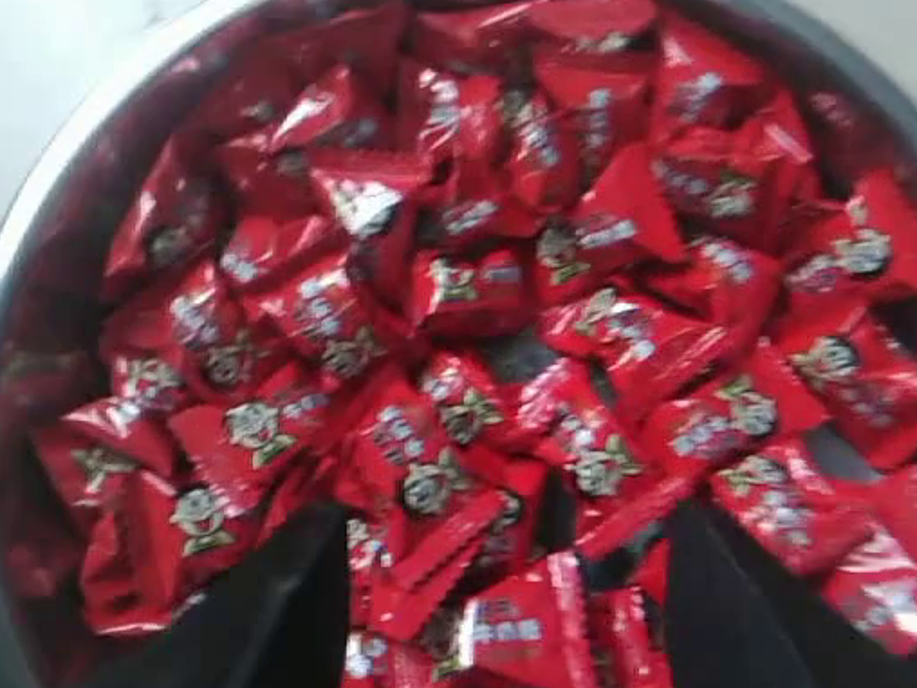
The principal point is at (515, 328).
**Question:** How would the fingertips need to move, in m along the camera axes x right, y down, z forward, to reach the red candy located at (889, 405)? Give x, y, z.
**Answer:** (0.085, -0.014, 0.082)

